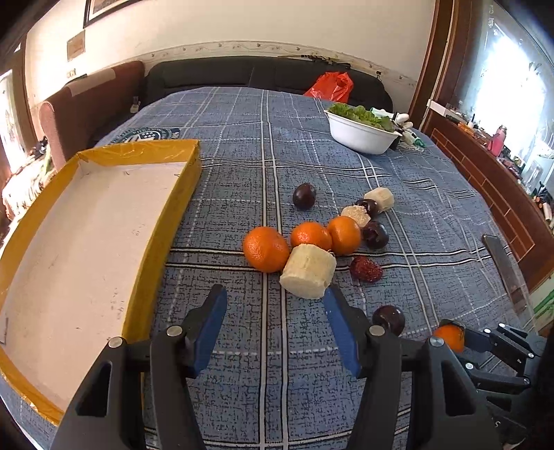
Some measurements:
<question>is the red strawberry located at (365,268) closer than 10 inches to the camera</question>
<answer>yep</answer>
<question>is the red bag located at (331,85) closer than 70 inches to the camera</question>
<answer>yep</answer>
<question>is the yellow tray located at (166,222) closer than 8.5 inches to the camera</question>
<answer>yep</answer>
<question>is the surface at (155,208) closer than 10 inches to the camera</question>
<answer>yep</answer>
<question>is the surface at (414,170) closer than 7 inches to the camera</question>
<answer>nope</answer>
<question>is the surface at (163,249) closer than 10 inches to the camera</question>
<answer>yep</answer>
